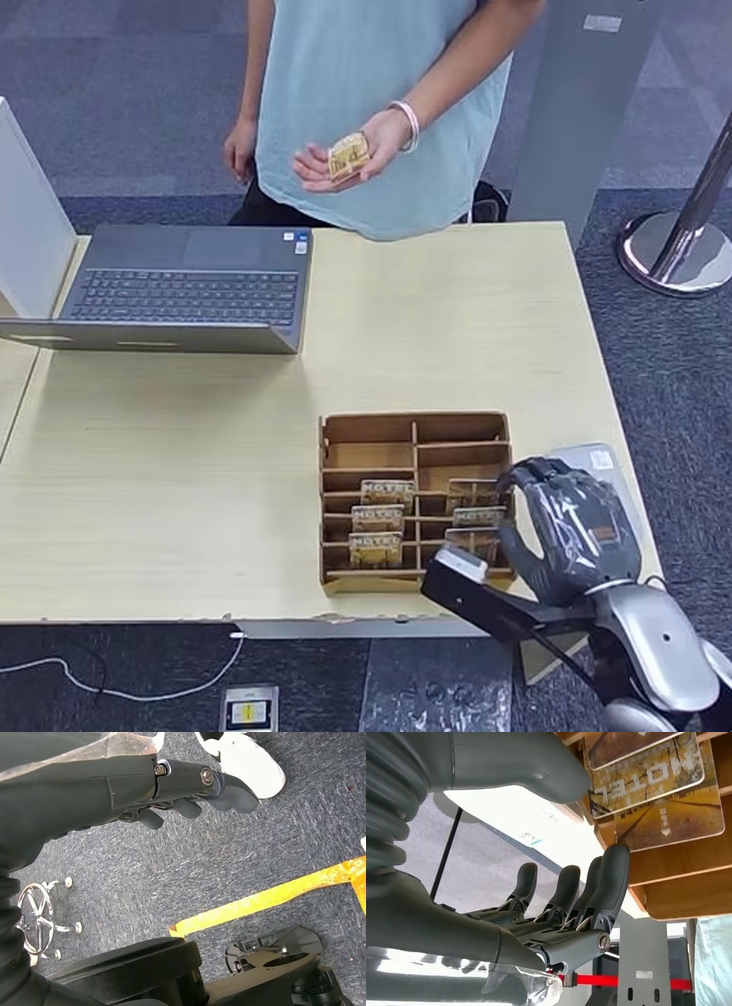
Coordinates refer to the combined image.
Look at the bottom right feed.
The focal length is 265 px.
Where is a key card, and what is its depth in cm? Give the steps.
Pixel: (655, 771)
Endpoints: (590, 797), (699, 754)
Size in the image = √((699 - 590)² + (797 - 754)²) = 117 px
Actual size ≈ 5.4 cm
Distance from the camera = focal length × actual size / size in the image = 265 × 5.4 / 117 = 12.2 cm
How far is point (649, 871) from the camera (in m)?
0.18
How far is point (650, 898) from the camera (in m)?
0.20
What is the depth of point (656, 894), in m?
0.20
